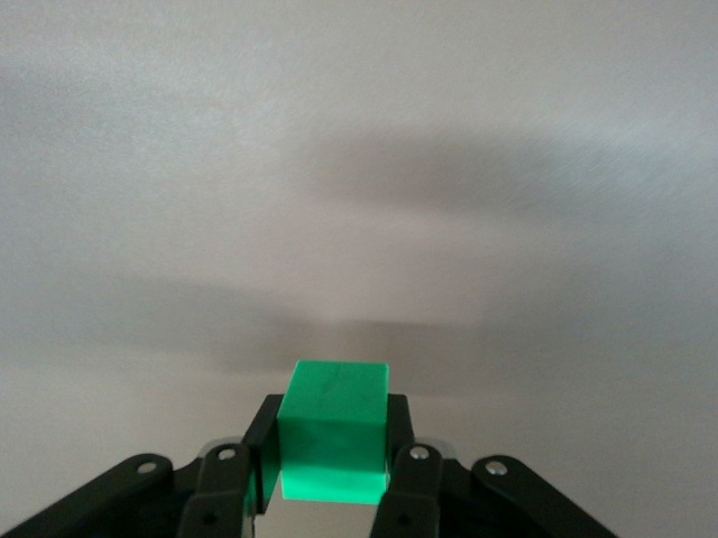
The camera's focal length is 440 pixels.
In the depth comparison of the surface at (643, 17) and the surface at (187, 433), the closer one is the surface at (643, 17).
Between the surface at (263, 18) and the surface at (671, 502), the one lying at greater depth is the surface at (671, 502).
Measured point to point, the surface at (304, 202) and the surface at (141, 448) are 0.172 meters apart.
From the viewpoint of this photo, the surface at (141, 448) is 0.247 meters away.
The photo places the surface at (625, 520) at a depth of 0.250 meters.
Looking through the camera, the surface at (304, 202) is about 0.205 meters away.
